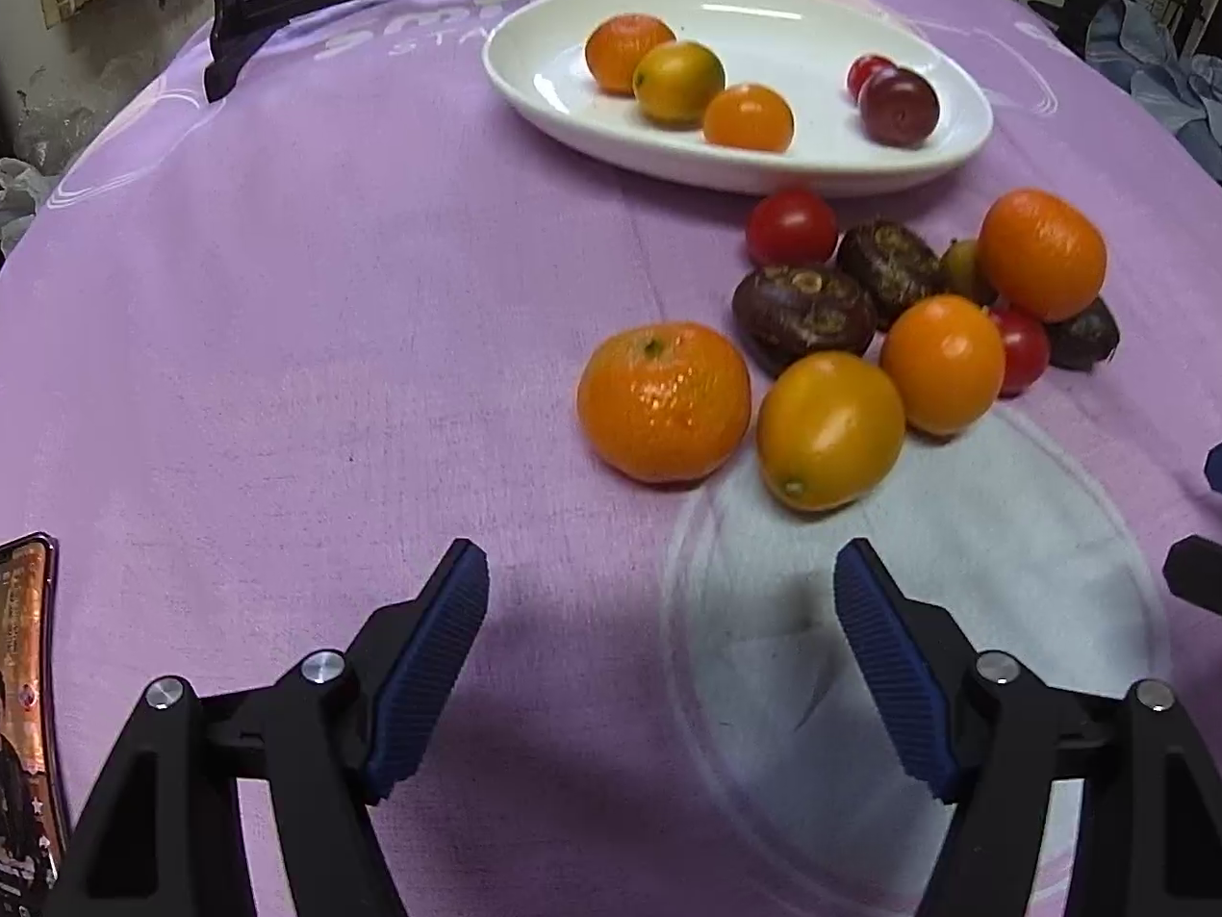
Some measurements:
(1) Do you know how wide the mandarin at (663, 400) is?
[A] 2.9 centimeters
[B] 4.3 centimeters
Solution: [B]
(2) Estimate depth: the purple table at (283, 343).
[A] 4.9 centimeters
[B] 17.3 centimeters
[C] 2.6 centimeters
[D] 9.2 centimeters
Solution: [B]
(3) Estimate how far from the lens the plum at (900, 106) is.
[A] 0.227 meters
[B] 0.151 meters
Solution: [A]
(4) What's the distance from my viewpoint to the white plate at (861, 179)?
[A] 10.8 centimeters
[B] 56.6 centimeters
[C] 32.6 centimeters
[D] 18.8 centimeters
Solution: [D]
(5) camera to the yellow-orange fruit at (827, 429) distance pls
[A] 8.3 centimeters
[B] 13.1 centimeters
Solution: [B]
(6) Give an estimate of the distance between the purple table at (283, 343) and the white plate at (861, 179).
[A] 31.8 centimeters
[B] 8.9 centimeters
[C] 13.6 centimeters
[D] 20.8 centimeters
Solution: [D]
